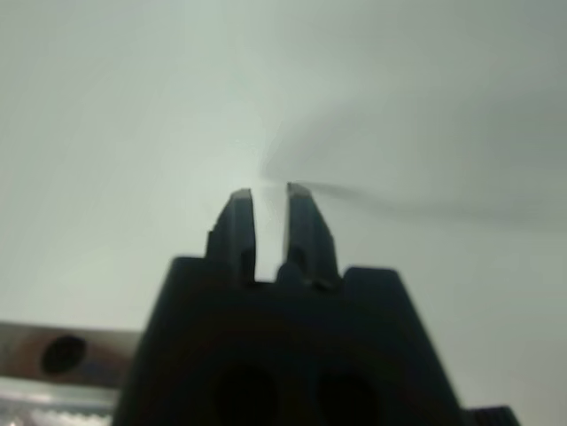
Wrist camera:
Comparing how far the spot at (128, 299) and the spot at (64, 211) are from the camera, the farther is the spot at (128, 299).
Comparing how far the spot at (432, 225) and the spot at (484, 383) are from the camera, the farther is the spot at (484, 383).
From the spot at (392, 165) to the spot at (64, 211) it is 8.5 inches.
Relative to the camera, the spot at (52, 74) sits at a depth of 5.2 inches.
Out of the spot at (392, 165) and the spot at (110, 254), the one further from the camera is the spot at (110, 254).
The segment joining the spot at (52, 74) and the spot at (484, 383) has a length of 12.5 inches.
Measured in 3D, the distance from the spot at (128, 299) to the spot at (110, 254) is 1.9 inches.
